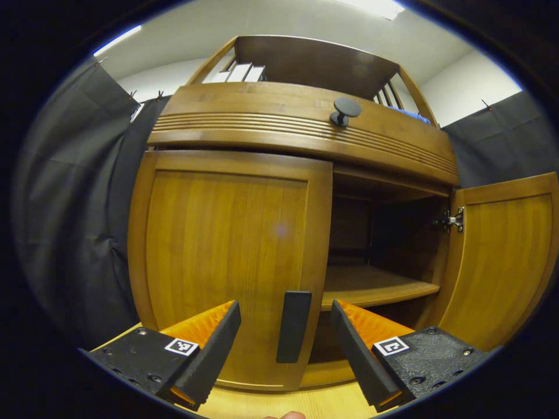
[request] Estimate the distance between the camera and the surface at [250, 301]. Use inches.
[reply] About 8.6 in
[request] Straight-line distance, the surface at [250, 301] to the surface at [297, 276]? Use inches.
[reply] About 2.9 in
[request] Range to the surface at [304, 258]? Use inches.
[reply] About 9.1 in
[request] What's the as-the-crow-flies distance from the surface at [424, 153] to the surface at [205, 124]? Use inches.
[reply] About 14.2 in
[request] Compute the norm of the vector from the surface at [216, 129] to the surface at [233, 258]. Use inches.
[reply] About 7.7 in
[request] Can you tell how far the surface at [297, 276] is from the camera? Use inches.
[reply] About 9.0 in
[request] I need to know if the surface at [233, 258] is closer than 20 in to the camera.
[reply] Yep
